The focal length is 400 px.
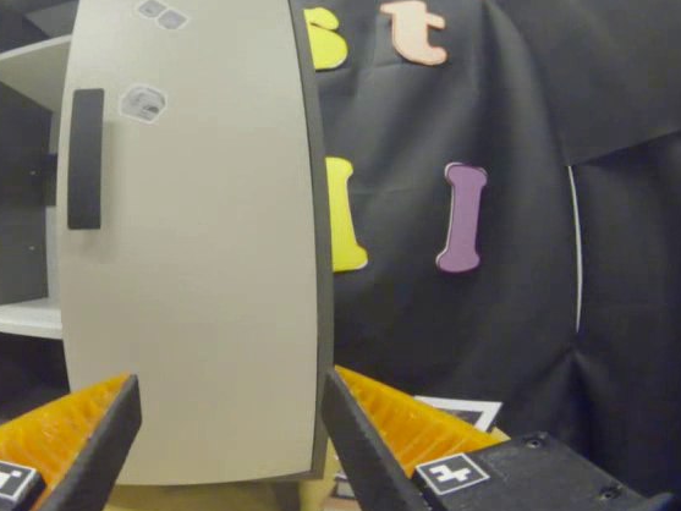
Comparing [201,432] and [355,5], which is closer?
[201,432]

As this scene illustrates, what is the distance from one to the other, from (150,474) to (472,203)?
88.5 cm

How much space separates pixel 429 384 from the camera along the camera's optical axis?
97.0 cm

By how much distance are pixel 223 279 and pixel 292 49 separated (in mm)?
292

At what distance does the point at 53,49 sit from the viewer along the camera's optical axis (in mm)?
355

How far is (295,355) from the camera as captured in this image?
1.259ft

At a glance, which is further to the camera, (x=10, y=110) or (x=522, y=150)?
(x=522, y=150)

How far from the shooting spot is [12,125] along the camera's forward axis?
0.450 m

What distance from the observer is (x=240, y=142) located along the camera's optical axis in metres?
0.357

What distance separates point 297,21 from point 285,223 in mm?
269

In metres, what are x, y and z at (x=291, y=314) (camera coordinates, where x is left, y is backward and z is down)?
(0.046, -0.381, 0.067)

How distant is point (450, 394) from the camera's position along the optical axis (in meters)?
0.977

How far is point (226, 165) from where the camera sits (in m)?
0.353

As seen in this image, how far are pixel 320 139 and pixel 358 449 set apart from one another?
344 millimetres

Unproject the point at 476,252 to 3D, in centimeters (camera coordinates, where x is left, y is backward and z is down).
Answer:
(-34.2, -93.5, -0.3)

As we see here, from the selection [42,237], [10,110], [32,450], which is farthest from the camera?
[42,237]

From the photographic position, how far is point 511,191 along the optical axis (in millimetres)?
920
